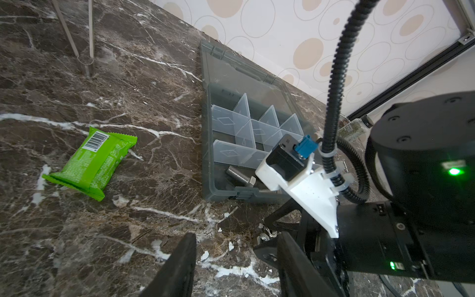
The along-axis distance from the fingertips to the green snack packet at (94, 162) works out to 9.6 cm.
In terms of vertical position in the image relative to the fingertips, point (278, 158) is further up.
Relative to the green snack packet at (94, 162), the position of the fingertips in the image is lower.
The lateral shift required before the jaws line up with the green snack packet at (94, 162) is 15.1 cm to the left.
